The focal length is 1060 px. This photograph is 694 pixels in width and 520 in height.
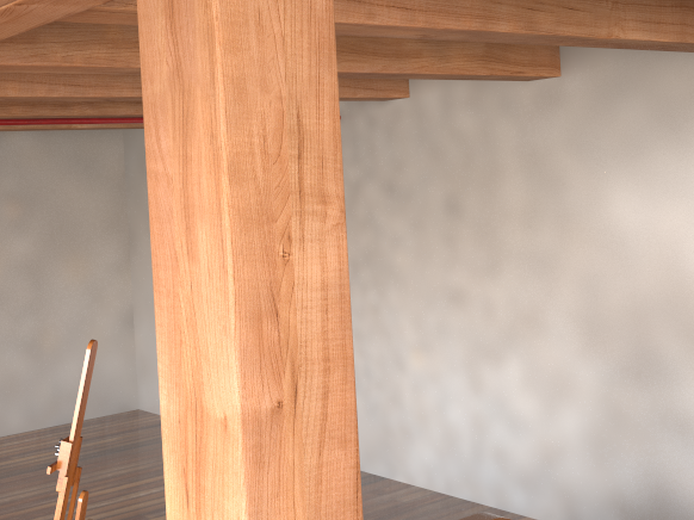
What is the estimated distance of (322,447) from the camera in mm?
2109

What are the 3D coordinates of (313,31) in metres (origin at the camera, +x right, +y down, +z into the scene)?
(-0.07, -0.45, 2.07)

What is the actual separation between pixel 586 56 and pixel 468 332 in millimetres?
2278

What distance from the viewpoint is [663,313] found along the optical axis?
6.87 m

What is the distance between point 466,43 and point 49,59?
286 centimetres

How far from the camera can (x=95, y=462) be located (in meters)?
9.90

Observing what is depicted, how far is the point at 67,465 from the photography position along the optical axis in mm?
2749

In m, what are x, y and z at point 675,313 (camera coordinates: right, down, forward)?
(2.04, 0.32, 6.81)

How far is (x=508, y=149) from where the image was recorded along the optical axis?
7.67m

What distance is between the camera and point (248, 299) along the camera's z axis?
198 cm

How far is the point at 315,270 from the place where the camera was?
2.08 m

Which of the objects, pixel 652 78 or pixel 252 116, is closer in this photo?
pixel 252 116

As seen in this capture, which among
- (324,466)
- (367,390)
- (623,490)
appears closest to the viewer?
(324,466)

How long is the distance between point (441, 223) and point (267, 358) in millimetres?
6309

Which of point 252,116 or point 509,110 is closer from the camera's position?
point 252,116

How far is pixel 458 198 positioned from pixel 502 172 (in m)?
0.48

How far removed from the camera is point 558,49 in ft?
23.7

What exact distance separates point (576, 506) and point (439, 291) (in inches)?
72.9

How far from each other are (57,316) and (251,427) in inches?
390

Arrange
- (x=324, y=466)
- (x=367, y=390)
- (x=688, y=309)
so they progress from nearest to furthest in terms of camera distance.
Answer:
(x=324, y=466) < (x=688, y=309) < (x=367, y=390)

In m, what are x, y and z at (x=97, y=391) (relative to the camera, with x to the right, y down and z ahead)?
(-2.79, 1.47, 11.79)

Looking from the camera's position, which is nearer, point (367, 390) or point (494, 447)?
point (494, 447)

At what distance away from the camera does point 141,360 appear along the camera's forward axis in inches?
472
